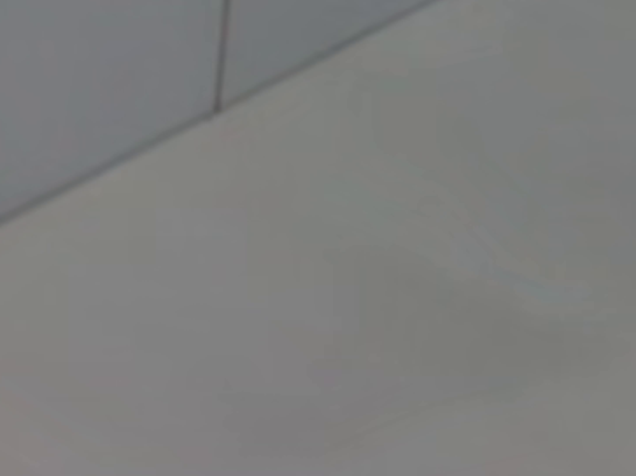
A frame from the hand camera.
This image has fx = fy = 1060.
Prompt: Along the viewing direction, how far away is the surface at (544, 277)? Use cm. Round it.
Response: The camera is 44 cm from the surface at (544, 277).

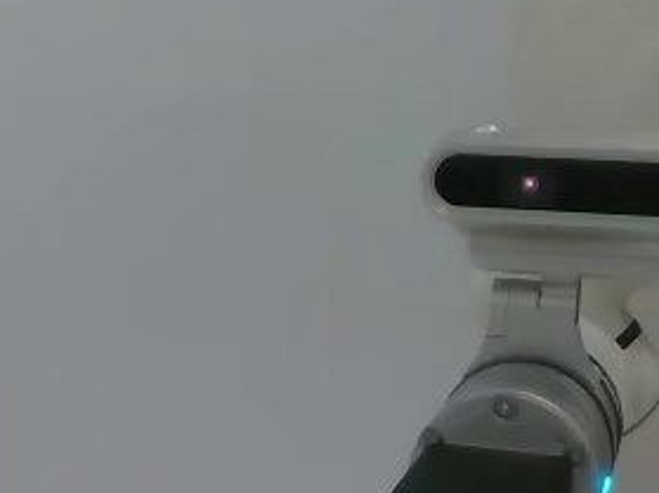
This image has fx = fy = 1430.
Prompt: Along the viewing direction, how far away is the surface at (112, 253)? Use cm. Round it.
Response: The camera is 83 cm from the surface at (112, 253).

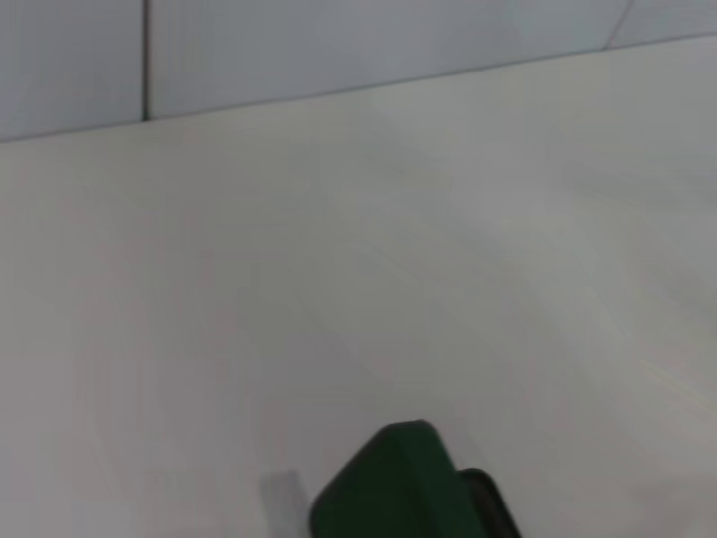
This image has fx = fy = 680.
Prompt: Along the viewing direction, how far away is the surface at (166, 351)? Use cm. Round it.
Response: The camera is 35 cm from the surface at (166, 351).

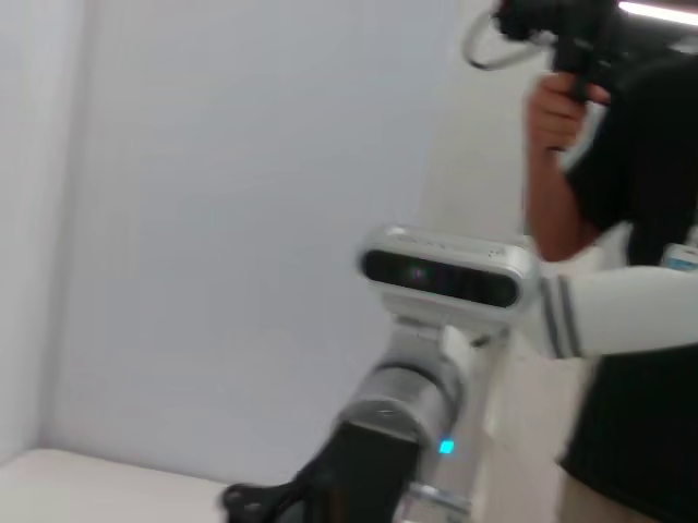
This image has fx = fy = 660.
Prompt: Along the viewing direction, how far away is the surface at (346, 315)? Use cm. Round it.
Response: The camera is 73 cm from the surface at (346, 315).

